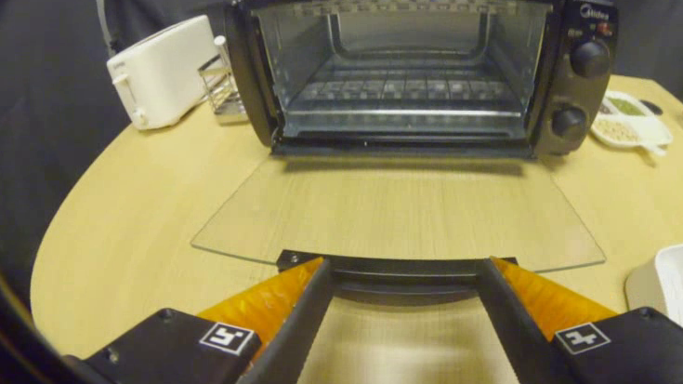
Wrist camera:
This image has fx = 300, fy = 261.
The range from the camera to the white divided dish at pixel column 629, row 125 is 25 cm.
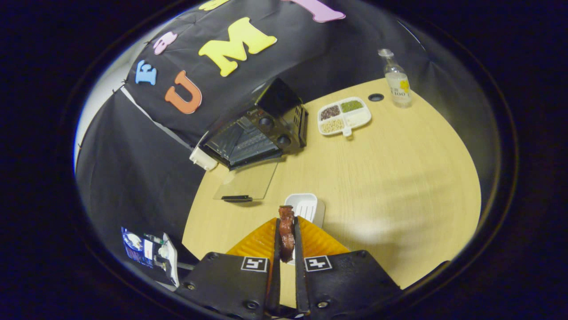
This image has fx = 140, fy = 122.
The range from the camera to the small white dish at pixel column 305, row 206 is 27 cm.
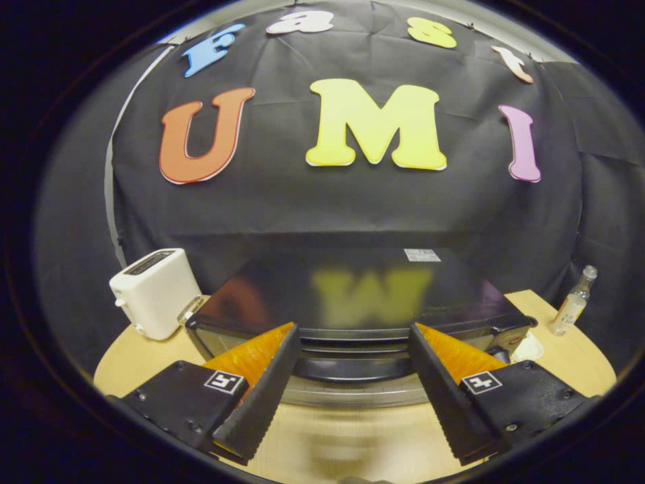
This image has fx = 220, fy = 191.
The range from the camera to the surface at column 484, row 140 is 41 cm.
